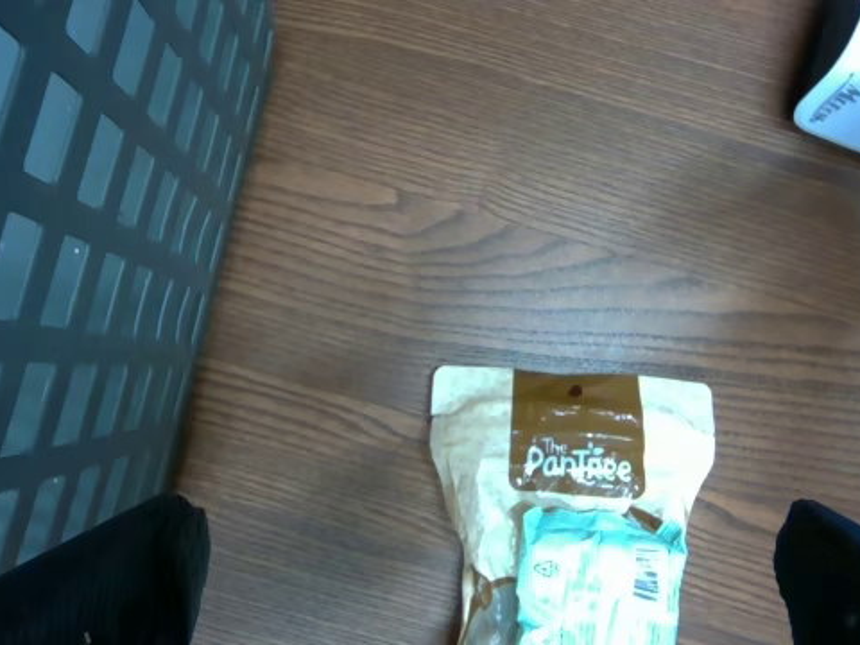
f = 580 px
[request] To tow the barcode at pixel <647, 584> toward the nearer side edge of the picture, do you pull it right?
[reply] Yes.
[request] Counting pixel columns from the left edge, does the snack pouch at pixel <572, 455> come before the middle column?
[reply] No.
